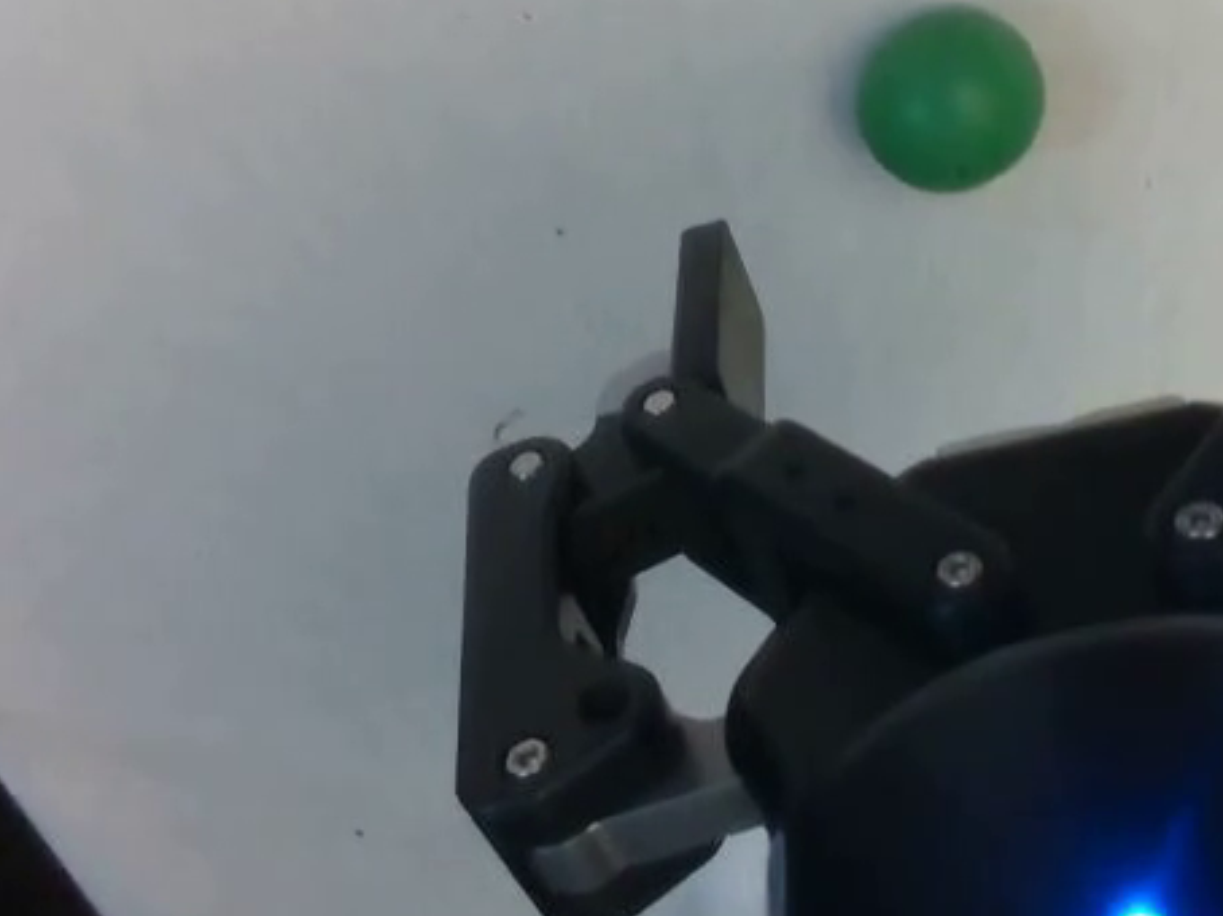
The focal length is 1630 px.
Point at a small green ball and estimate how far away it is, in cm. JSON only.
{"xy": [952, 90], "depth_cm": 37.0}
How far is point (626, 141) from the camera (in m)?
0.421
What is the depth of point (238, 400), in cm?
48.1
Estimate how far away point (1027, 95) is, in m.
0.378
